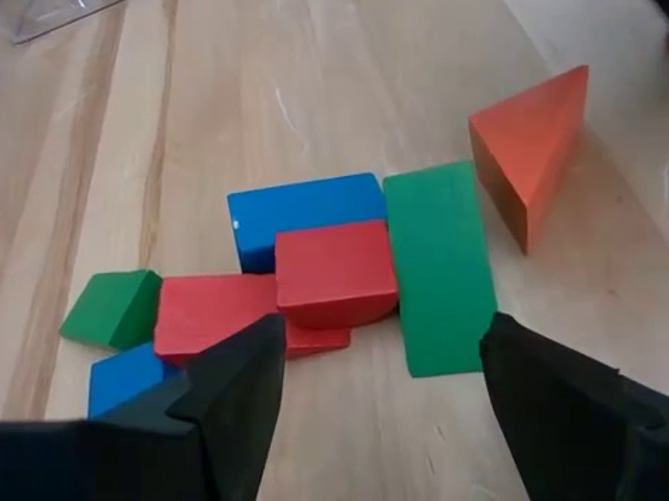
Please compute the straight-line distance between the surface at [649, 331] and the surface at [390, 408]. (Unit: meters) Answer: 0.079m
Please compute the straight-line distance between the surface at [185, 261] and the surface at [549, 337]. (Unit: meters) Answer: 0.148m
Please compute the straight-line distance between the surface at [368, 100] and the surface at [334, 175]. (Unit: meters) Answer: 0.044m
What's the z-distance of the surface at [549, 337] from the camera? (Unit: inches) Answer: 5.4in
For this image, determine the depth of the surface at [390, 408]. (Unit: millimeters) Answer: 143mm
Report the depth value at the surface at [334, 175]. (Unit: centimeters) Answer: 19.9cm
